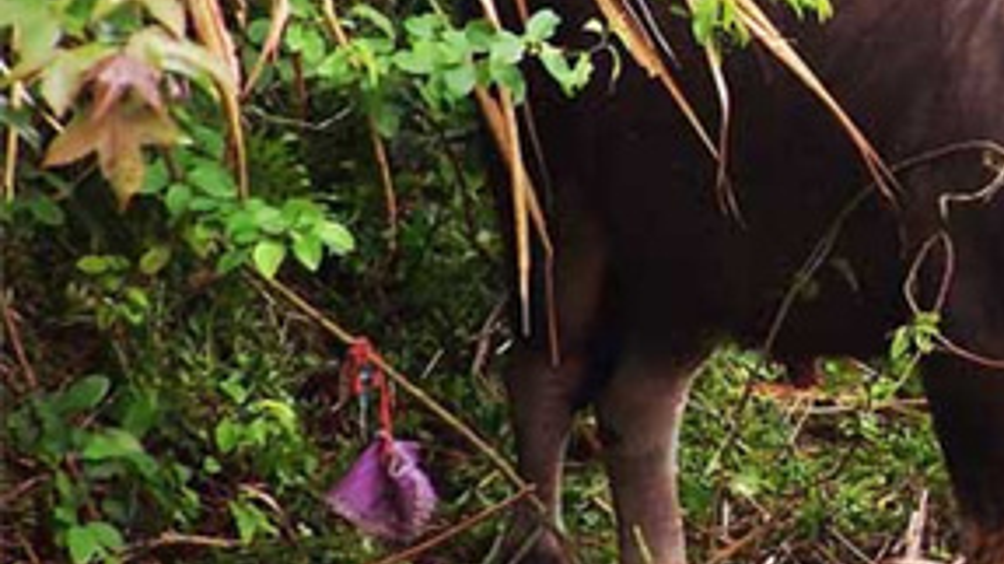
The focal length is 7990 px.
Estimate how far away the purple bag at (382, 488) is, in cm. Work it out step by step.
Edges: (417, 443), (351, 524)
Actual span: about 14.3 cm
Apparent span = sqrt((417 - 351)^2 + (524 - 443)^2) = 104 px
Depth = focal length * actual span / apparent span = 7990 * 14.3 / 104 = 1098.6 cm
